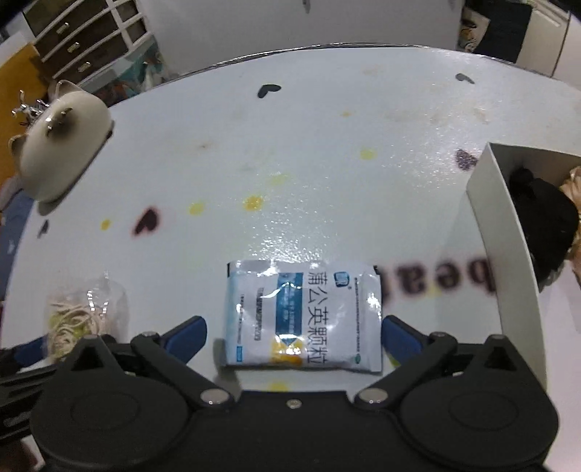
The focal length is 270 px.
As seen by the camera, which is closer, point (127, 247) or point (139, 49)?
point (127, 247)

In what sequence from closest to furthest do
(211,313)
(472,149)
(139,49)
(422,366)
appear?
(422,366)
(211,313)
(472,149)
(139,49)

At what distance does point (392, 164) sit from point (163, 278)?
202 millimetres

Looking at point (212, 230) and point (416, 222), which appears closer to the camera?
point (416, 222)

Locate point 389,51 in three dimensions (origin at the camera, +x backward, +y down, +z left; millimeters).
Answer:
(-290, -288, -133)

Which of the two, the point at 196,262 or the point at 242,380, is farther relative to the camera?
the point at 196,262

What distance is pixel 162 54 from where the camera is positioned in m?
0.725

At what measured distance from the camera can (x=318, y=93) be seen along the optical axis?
25.6 centimetres

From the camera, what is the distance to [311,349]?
0.477 feet

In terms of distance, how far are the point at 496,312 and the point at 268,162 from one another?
0.697 ft

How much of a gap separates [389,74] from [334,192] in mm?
202

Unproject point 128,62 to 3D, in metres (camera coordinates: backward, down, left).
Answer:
(-0.547, -0.576, 0.510)

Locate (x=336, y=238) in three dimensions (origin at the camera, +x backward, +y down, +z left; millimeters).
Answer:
(-182, -9, -27)

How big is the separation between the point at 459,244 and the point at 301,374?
13.8 cm

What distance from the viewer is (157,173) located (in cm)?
24.1

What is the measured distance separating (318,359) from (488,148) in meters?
0.173

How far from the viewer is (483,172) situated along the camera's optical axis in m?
0.148

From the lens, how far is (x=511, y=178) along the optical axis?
0.159 m

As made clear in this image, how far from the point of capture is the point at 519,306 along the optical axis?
0.116 m

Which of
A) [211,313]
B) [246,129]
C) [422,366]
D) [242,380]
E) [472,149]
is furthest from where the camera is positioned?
[246,129]

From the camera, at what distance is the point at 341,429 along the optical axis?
0.045 meters

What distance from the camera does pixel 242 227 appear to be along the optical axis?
0.197m

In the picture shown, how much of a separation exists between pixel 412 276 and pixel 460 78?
0.959ft
